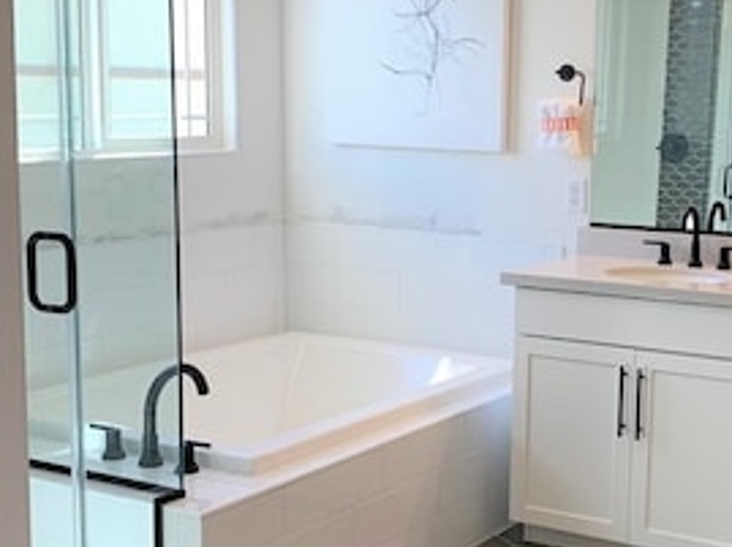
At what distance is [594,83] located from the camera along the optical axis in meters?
4.22

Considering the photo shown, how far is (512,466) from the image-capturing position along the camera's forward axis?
395 centimetres

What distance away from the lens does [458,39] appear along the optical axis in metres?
4.47

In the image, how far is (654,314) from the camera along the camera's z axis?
3.62 m

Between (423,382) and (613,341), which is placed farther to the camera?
(423,382)

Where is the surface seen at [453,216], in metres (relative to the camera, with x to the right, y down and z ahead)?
(0.31, -0.20, 4.59)

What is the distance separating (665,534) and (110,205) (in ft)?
5.98

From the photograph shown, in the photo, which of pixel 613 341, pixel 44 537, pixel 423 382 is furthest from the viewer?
pixel 423 382

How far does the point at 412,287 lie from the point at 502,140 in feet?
2.12

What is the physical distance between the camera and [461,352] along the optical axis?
459 centimetres

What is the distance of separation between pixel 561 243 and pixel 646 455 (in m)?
0.93

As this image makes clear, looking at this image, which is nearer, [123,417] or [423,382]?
[123,417]

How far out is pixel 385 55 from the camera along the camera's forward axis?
4.64 m

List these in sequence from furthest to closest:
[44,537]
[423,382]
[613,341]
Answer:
[423,382] → [613,341] → [44,537]

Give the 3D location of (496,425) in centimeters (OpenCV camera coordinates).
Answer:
(41, 48, 406)

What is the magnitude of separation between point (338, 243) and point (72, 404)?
1.98 metres

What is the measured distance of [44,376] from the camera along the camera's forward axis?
2939 millimetres

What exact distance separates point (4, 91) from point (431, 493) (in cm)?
238

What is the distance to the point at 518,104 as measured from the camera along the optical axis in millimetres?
4401

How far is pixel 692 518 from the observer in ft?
11.9

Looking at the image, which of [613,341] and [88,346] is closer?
[88,346]

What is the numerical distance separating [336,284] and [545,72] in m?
1.16

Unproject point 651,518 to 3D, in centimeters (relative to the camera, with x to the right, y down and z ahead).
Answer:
(83, 71, 369)
